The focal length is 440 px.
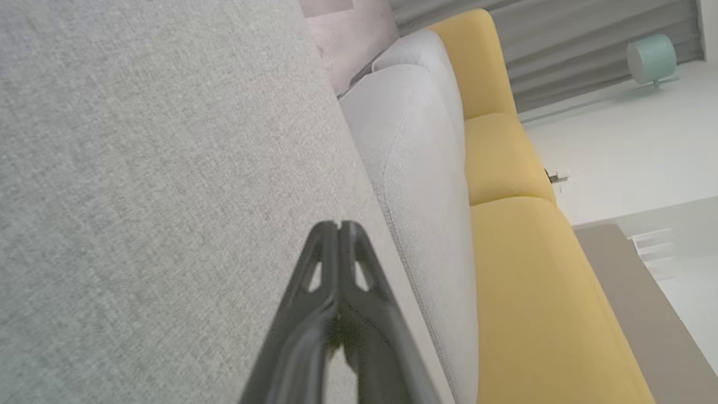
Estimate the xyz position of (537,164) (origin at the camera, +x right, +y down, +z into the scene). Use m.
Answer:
(0.782, -0.169, 1.963)

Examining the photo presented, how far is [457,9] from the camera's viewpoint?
337.1 centimetres

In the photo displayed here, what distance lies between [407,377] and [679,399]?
1396mm

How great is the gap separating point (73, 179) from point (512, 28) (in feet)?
12.234

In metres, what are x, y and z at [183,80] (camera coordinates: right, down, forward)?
(-0.077, -0.053, 0.186)

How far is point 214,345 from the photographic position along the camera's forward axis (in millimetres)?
163

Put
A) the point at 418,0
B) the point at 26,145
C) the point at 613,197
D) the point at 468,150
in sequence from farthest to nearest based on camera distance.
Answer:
the point at 418,0
the point at 468,150
the point at 613,197
the point at 26,145

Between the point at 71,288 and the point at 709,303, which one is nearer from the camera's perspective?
the point at 71,288

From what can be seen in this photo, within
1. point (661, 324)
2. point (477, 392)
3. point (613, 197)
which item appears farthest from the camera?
point (613, 197)

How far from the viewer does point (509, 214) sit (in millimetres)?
1600

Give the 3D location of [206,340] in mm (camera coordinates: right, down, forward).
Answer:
(-57, 52, 161)

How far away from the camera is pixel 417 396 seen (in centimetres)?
6.1

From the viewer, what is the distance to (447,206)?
927 mm

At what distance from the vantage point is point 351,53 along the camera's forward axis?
192.4 centimetres

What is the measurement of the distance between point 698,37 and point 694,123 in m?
1.314

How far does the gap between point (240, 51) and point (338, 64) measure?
1.530 metres

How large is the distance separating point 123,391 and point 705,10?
13.505 ft

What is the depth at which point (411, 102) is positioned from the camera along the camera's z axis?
1062mm

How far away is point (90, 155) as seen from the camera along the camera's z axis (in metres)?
0.135

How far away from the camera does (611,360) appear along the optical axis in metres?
0.932

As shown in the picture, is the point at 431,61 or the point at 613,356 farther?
the point at 431,61

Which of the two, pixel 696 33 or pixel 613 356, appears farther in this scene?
pixel 696 33
